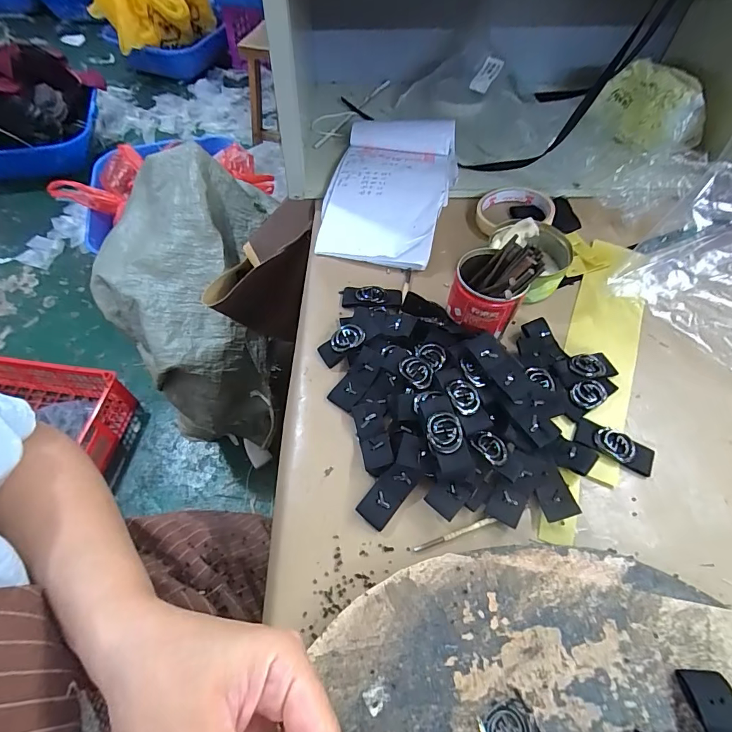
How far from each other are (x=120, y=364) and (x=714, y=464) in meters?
1.365

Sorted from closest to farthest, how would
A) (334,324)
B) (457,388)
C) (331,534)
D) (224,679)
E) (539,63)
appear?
(224,679) < (331,534) < (457,388) < (334,324) < (539,63)

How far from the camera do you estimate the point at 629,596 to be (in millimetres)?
285

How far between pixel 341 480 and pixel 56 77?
2.552 meters

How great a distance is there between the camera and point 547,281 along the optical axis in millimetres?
423

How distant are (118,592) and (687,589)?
35.9 cm

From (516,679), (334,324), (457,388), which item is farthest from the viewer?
(334,324)

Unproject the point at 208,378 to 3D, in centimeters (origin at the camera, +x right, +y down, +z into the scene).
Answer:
(-31.1, 2.4, 80.9)

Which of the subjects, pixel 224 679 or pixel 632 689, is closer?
pixel 224 679

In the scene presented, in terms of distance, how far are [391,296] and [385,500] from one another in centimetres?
21.0

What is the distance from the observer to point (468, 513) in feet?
1.057

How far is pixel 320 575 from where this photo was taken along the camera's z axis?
11.67 inches

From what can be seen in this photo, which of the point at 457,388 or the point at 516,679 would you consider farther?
the point at 457,388

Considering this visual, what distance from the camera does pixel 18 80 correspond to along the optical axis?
1.879 meters

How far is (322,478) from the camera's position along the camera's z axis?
0.335 metres

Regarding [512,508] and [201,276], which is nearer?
[512,508]

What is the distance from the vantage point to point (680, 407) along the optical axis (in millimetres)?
389

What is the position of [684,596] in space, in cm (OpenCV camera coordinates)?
(21.8, 15.8, 28.7)

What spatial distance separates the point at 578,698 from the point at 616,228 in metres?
0.495

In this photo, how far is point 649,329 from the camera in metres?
0.436

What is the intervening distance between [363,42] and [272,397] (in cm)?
67.3

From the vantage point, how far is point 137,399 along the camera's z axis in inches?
45.83

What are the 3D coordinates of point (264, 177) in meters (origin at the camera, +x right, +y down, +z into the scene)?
(-0.362, -0.667, 1.474)
